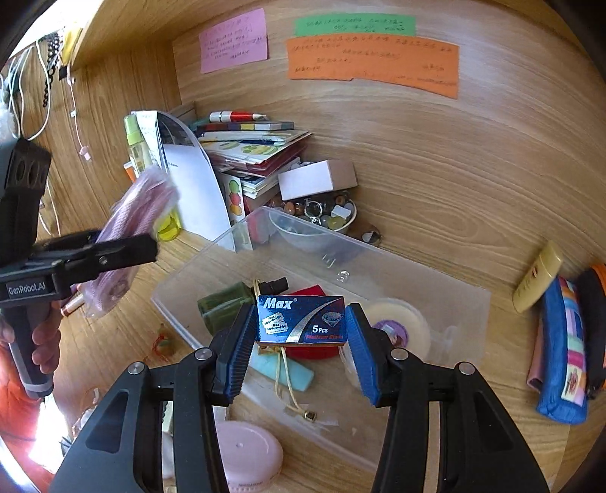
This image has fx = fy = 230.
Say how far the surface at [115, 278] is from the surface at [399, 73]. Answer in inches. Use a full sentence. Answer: A straight line from the surface at [115, 278] to the surface at [399, 73] would be 12.5 inches long.
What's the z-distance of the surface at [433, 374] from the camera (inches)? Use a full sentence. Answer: From the lens, the surface at [433, 374] is about 2.5 inches away.
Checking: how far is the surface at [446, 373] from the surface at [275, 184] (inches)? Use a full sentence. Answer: Measured in 3D, the distance from the surface at [446, 373] to the surface at [275, 184] is 10.4 inches.
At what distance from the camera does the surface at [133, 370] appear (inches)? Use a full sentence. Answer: The z-distance from the camera to the surface at [133, 370] is 2.3 inches.
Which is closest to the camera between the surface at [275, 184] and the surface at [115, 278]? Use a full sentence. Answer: In the depth comparison of the surface at [275, 184] and the surface at [115, 278], the closer one is the surface at [115, 278].
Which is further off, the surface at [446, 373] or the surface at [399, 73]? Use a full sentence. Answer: Measured from the camera, the farther of the surface at [446, 373] and the surface at [399, 73] is the surface at [399, 73].
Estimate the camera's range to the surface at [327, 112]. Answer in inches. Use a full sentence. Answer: From the lens, the surface at [327, 112] is about 10.1 inches away.
